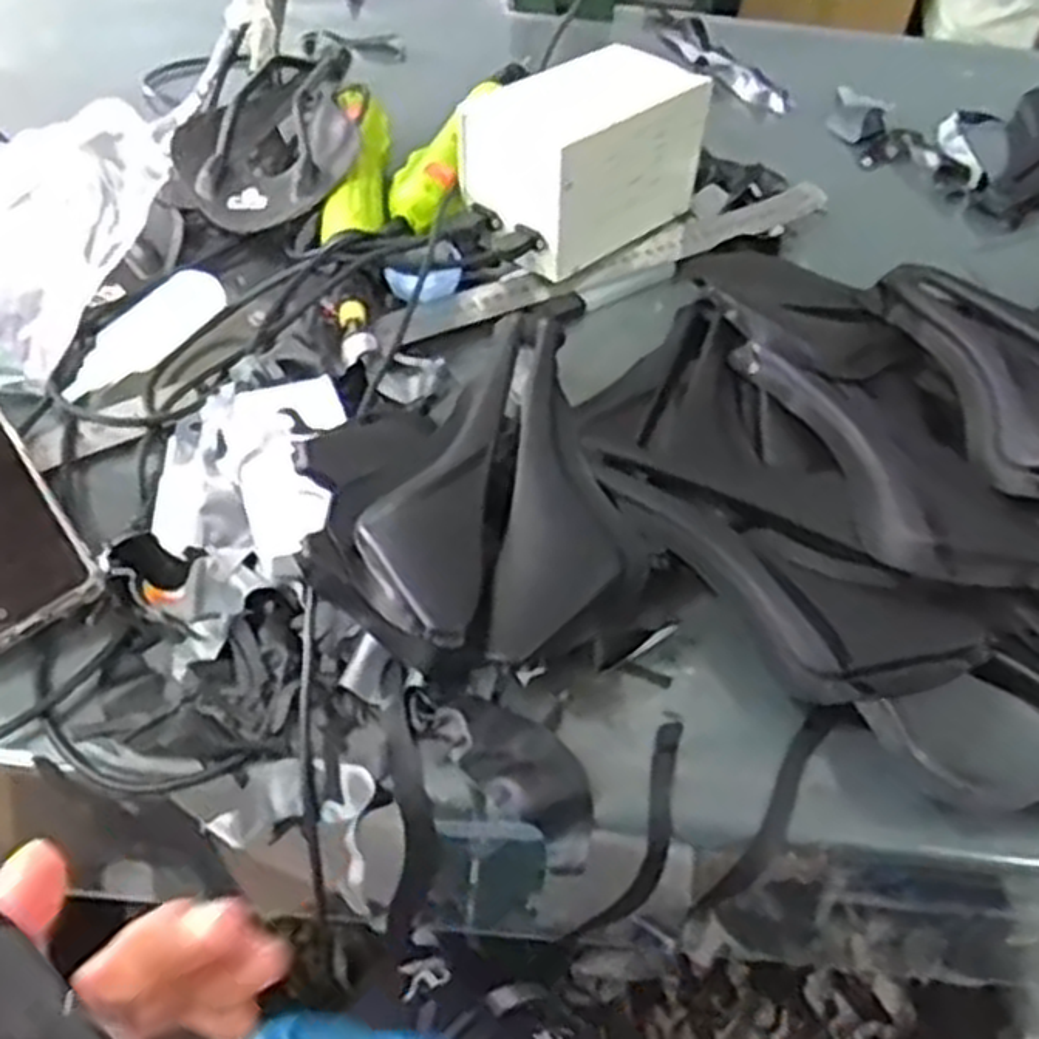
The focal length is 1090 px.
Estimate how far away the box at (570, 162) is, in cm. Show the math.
Edges: (458, 159), (699, 159)
Actual span ≈ 16.1 cm
Apparent span = 699 - 458 = 241 px
Distance from the camera = focal length × actual span / apparent span = 1090 × 16.1 / 241 = 72.8 cm
